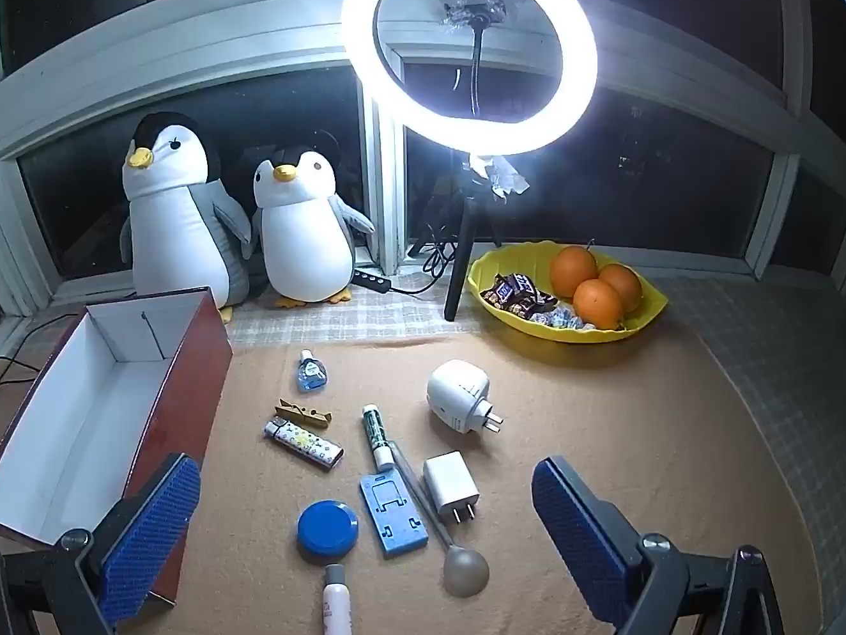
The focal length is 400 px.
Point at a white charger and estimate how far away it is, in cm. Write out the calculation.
Location: (456, 388)
Edge pixels: (448, 361), (471, 429)
Apparent size = √((471 − 448)² + (429 − 361)²) = 72 px
Physical size ≈ 6.8 cm
Depth = focal length × physical size / apparent size = 400 × 6.8 / 72 = 37.8 cm
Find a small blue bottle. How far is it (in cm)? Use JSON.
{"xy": [310, 371], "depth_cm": 42.8}
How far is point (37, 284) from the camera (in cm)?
58.8
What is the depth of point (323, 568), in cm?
28.1
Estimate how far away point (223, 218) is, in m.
0.48
